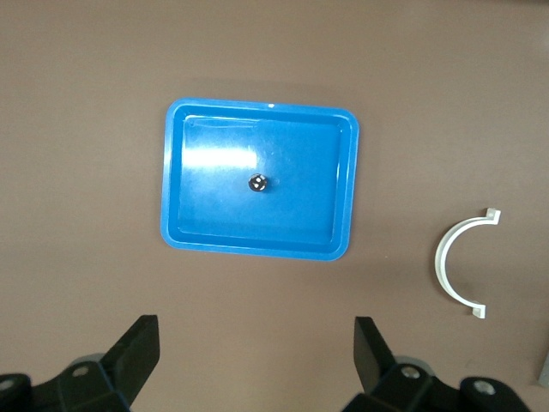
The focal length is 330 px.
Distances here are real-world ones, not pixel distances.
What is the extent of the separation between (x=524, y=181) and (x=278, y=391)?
60.2 cm

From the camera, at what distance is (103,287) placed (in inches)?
24.70

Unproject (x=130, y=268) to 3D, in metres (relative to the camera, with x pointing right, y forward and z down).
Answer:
(-0.276, 0.623, 0.110)

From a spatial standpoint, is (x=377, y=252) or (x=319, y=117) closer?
(x=319, y=117)

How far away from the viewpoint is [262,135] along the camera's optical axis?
0.60 metres

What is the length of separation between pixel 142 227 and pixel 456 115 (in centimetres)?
60.6

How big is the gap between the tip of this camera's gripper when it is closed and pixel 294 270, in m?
0.46

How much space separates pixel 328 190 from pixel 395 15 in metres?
0.33

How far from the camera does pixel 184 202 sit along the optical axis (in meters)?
0.61

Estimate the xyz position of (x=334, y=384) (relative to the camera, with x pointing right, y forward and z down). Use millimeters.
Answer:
(109, 635, 335)

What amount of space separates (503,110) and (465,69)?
0.325 feet

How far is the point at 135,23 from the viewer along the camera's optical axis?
1.926ft

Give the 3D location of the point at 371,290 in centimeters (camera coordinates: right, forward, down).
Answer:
(17.6, 61.9, 15.1)

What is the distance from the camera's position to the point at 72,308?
2.072 feet

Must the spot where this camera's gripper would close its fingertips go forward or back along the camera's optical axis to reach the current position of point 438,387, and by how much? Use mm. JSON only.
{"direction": "back", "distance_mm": 60}

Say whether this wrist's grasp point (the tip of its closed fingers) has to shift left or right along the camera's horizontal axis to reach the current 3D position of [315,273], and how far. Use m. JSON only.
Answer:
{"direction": "right", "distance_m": 0.081}

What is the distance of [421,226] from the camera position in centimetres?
60.7

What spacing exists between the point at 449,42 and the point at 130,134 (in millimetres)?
591

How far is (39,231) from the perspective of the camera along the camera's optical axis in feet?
2.04

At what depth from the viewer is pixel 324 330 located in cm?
62.6

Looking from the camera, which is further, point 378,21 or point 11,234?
point 11,234

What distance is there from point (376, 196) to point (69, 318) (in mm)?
626

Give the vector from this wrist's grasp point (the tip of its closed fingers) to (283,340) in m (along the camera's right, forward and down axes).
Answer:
(0.022, 0.465, 0.186)

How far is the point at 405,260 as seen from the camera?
61.3 centimetres
